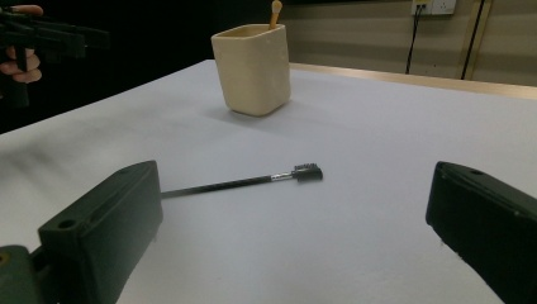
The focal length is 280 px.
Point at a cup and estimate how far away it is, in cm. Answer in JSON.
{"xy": [251, 52], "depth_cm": 33.9}
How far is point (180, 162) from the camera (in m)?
0.32
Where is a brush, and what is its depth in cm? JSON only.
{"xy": [307, 172], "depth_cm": 27.1}
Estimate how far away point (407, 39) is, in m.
1.32
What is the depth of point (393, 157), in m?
0.28
